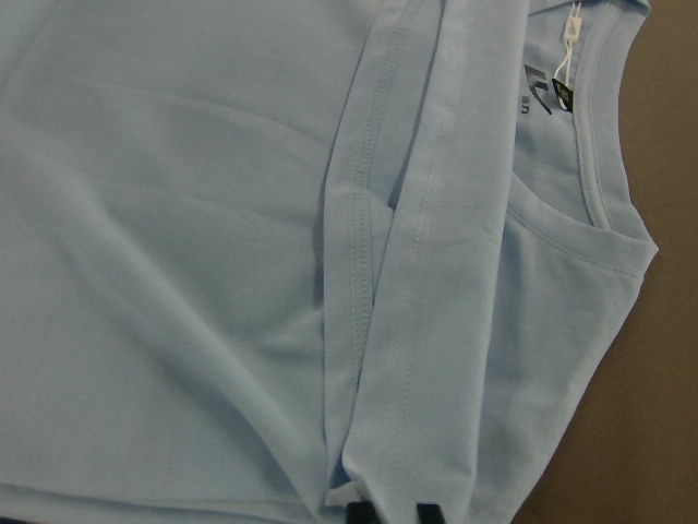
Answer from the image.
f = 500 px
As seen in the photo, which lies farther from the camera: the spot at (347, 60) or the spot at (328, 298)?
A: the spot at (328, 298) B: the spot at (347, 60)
B
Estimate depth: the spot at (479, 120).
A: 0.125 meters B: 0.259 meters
B
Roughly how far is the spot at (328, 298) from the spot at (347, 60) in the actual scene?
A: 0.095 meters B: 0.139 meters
B
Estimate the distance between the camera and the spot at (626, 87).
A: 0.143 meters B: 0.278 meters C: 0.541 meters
B
